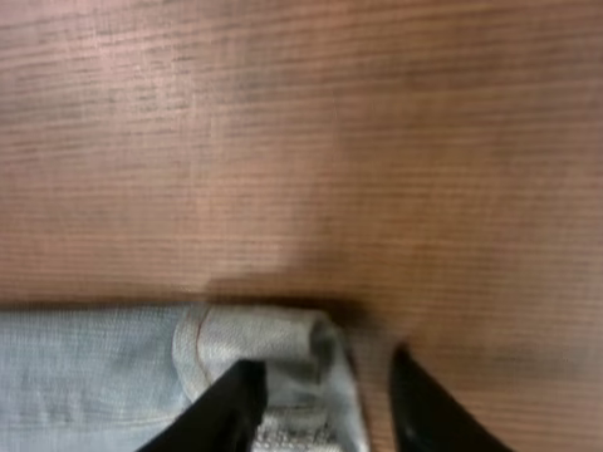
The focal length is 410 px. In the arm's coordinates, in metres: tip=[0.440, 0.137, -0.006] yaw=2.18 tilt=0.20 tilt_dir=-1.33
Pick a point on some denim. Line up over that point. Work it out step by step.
Denim: at (57, 381)
Going straight down, the gripper lands at: (327, 374)
Error right in the picture ≈ -0.074 m
Error up in the picture ≈ -0.014 m
Picture right, in the arm's axes = (cos(yaw), sin(yaw)) = (cos(2.18), sin(2.18)) = (-0.572, 0.820)
Picture up, in the arm's axes = (-sin(yaw), cos(yaw)) = (-0.820, -0.572)
Move = error right · picture right + error up · picture up = -0.074 · (-0.572, 0.820) + (-0.014) · (-0.820, -0.572) = (0.054, -0.053) m
New position = tip + move = (0.440, 0.137) + (0.054, -0.053) = (0.494, 0.084) m
Distance to move = √(0.054² + (-0.053)²) = 0.076 m
Lined up already (within 0.02 m)? 0.076 ≥ 0.02, so no
